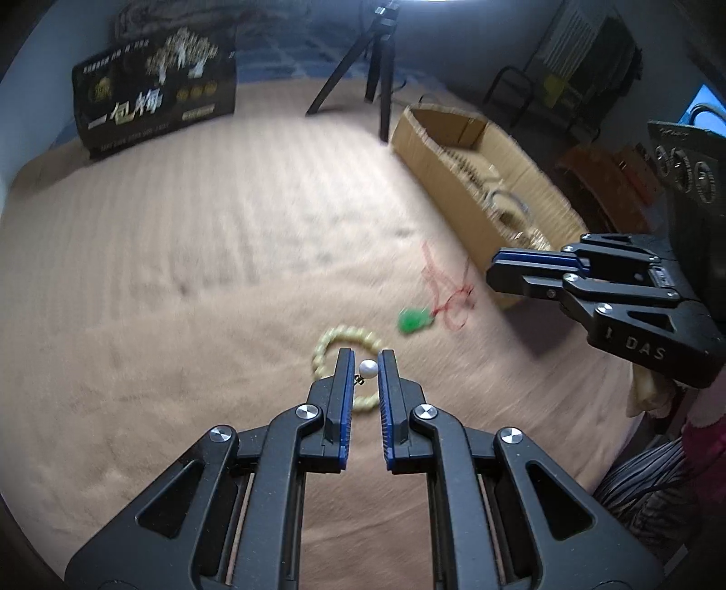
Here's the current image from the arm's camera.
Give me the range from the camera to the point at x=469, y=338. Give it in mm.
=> 228
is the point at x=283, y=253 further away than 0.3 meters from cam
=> no
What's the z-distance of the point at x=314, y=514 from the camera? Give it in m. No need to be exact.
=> 0.14
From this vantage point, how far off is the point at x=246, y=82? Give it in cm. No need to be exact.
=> 39
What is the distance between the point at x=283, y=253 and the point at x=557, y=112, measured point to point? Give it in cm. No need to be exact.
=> 237
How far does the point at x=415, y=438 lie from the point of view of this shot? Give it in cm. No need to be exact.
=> 7
